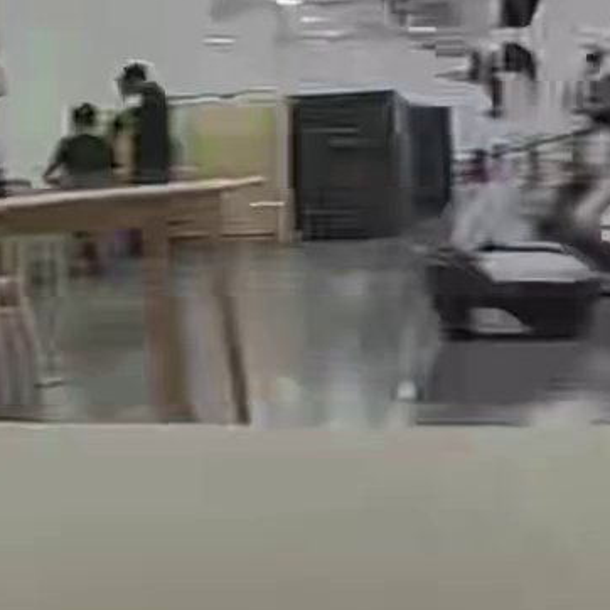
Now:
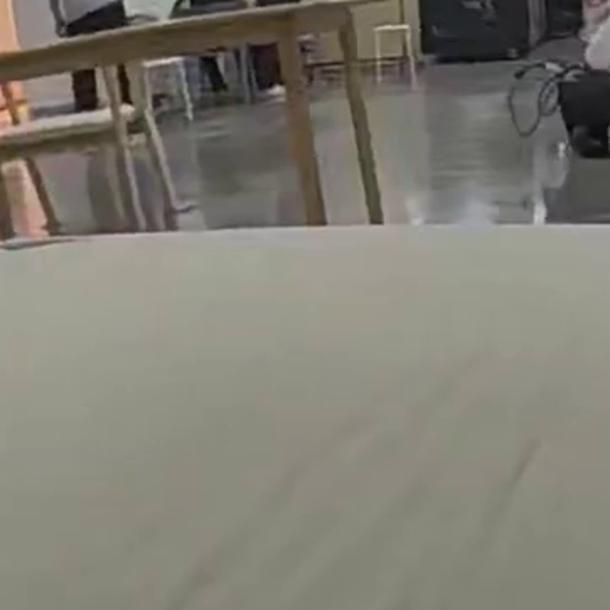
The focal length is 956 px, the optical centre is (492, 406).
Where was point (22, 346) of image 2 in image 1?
out of view
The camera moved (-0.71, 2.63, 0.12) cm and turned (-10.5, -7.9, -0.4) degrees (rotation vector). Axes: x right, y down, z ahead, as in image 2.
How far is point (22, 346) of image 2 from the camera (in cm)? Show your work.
Same point in image 1: out of view, so can't triangulate
Depth: about 86.8 cm
